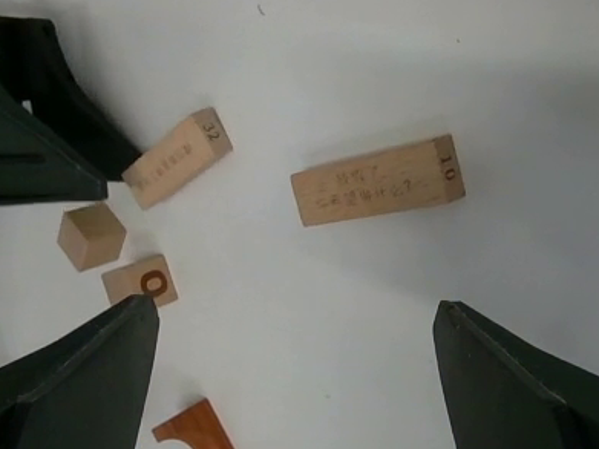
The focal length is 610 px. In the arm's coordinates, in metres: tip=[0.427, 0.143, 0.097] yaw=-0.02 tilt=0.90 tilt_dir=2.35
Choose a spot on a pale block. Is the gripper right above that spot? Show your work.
Pale block: at (418, 173)
Going straight down, the gripper lands at: (485, 223)
Error right in the image ~ -0.021 m
Error up in the image ~ 0.019 m
Image right, in the arm's axes = (cos(yaw), sin(yaw)) = (cos(-0.02), sin(-0.02)) = (1.000, -0.020)
Image up, in the arm's axes = (-sin(yaw), cos(yaw)) = (0.020, 1.000)
Move = error right * image right + error up * image up = -0.021 * (1.000, -0.020) + 0.019 * (0.020, 1.000) = (-0.021, 0.019) m
Goal = tip + move = (0.427, 0.143) + (-0.021, 0.019) = (0.406, 0.162) m
Distance to move = sqrt((-0.021)**2 + 0.019**2) = 0.028 m
Lined up (within 0.02 m)? 0.028 >= 0.02, so no
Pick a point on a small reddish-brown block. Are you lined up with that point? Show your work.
Small reddish-brown block: at (92, 233)
Going straight down, the gripper lands at: (485, 223)
Error right in the image ~ -0.251 m
Error up in the image ~ -0.047 m
Image right, in the arm's axes = (cos(yaw), sin(yaw)) = (cos(-0.02), sin(-0.02)) = (1.000, -0.020)
Image up, in the arm's axes = (-sin(yaw), cos(yaw)) = (0.020, 1.000)
Move = error right * image right + error up * image up = -0.251 * (1.000, -0.020) + (-0.047) * (0.020, 1.000) = (-0.252, -0.042) m
Goal = tip + move = (0.427, 0.143) + (-0.252, -0.042) = (0.175, 0.101) m
Distance to move = sqrt((-0.252)**2 + (-0.042)**2) = 0.255 m
Lined up (within 0.02 m)? 0.255 >= 0.02, so no
